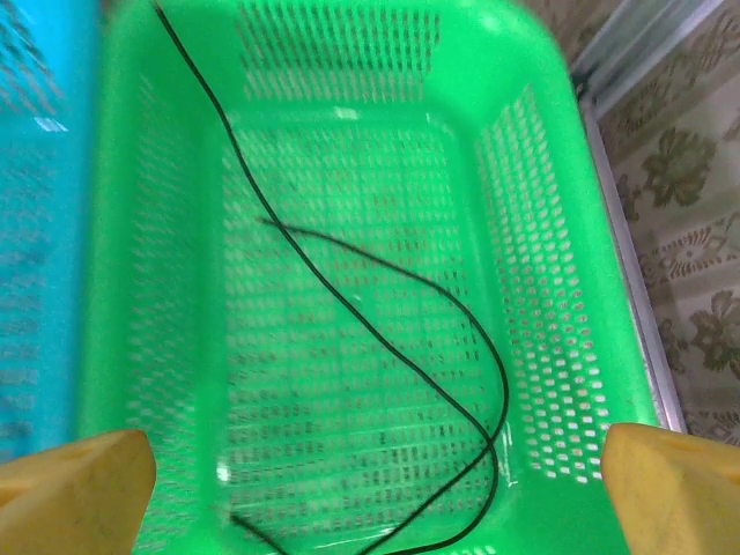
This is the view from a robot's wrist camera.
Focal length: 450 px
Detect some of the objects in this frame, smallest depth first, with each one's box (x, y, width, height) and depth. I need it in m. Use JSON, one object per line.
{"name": "blue plastic basket", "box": [0, 0, 99, 461], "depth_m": 0.264}
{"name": "green plastic basket", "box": [80, 0, 577, 555], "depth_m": 0.357}

